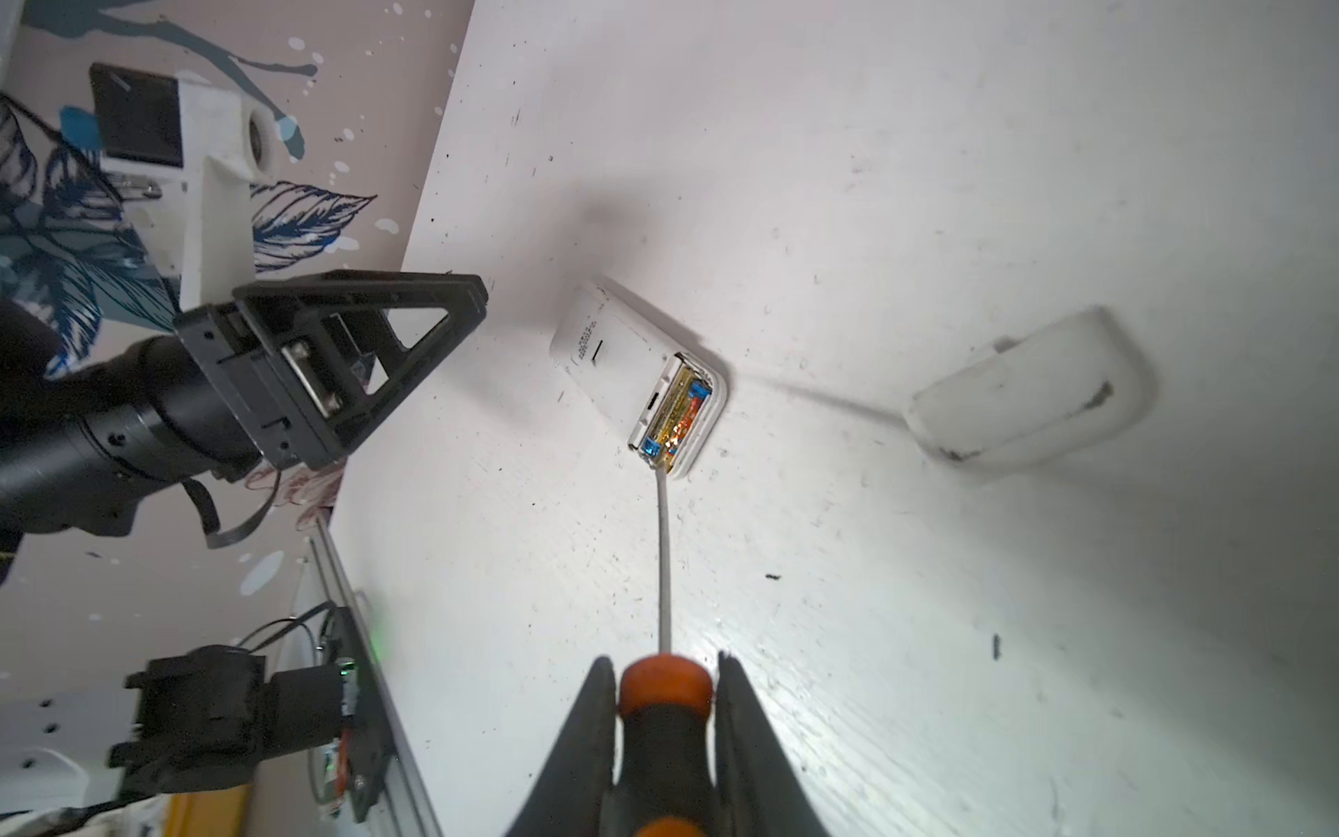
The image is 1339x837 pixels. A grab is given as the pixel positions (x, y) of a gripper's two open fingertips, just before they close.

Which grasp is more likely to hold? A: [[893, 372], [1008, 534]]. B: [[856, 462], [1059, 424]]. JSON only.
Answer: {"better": "A", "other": "finger_hits_object"}

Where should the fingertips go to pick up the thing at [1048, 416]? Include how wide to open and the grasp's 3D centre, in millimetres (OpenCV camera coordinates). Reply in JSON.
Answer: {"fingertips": [[964, 313], [1081, 529]], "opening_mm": 67, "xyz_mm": [103, 0, 139]}

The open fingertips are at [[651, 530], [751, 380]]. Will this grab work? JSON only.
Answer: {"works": false, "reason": "slips"}

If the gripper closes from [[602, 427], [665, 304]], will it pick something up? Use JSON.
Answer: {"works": true}

